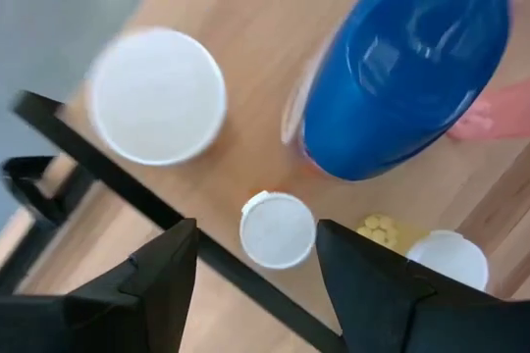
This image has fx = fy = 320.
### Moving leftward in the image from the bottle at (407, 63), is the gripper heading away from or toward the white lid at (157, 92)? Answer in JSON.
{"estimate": "toward"}

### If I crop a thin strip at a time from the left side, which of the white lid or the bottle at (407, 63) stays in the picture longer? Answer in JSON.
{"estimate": "the bottle"}

